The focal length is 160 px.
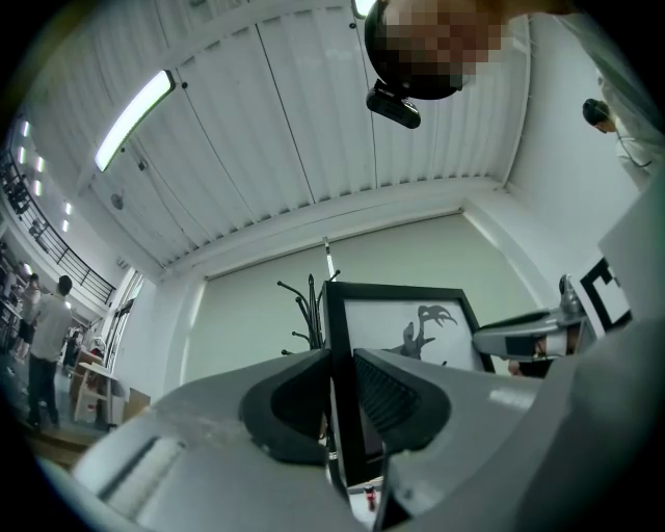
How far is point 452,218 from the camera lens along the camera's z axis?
1512 millimetres

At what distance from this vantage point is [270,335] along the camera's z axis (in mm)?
1155

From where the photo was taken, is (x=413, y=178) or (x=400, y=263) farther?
(x=413, y=178)

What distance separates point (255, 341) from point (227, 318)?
46.3 centimetres

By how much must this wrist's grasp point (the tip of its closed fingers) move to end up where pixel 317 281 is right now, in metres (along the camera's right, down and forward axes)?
(-0.170, 0.057, 1.276)

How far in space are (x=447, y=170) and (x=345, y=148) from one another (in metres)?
1.271

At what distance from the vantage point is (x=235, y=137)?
94.9cm

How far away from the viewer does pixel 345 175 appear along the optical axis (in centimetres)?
142.2

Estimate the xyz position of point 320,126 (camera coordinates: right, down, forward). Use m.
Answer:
(-0.125, -1.194, 1.034)

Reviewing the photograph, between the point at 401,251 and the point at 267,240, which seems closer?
the point at 401,251

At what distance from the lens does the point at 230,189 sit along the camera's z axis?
1.297 m

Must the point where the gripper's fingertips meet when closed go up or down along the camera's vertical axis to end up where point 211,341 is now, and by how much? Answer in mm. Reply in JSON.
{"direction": "down", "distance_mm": 655}

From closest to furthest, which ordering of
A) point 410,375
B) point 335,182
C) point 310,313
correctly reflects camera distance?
1. point 410,375
2. point 310,313
3. point 335,182

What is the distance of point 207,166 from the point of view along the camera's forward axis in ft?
3.462

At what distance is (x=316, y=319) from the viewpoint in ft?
2.091

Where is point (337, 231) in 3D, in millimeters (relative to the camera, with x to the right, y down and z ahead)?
(17, -393, 1603)

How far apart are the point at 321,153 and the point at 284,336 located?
5.252ft

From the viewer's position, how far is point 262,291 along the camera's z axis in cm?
144.1

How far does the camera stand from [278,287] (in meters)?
1.429

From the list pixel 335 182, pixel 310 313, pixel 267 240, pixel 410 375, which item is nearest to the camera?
pixel 410 375

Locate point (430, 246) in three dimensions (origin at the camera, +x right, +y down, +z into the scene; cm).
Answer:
(90.7, -21.0, 135.1)

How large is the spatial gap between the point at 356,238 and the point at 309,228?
512mm

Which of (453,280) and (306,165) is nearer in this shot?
(453,280)

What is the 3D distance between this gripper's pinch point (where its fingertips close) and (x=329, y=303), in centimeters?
3.2

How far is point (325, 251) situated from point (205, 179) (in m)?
1.436

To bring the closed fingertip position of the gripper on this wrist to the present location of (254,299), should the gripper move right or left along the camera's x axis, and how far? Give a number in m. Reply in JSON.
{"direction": "left", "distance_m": 0.799}

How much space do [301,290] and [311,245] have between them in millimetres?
522
